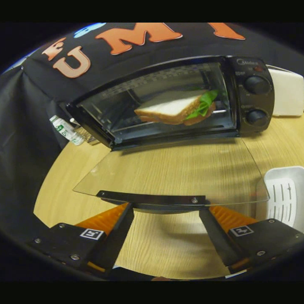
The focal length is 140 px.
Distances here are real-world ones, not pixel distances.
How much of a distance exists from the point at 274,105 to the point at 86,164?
592 mm

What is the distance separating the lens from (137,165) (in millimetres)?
320

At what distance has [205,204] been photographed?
119 mm

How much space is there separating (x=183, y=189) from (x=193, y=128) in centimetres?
13.4

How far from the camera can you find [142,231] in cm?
20.5

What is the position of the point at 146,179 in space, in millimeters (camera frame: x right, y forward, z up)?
(-11, 279, -65)

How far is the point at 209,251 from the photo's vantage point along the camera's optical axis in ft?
0.439

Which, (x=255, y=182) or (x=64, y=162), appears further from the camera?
(x=64, y=162)

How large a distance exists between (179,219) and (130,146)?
8.88 inches

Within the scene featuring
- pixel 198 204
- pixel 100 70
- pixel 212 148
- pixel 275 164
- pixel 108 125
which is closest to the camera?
pixel 198 204

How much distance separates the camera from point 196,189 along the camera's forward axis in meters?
0.211

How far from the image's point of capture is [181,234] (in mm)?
174

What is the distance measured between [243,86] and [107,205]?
362 millimetres

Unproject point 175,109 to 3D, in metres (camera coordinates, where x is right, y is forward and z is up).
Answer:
(0.035, 0.205, 0.077)

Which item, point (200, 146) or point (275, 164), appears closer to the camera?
point (275, 164)

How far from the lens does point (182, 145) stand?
0.292 metres

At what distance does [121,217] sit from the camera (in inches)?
4.47
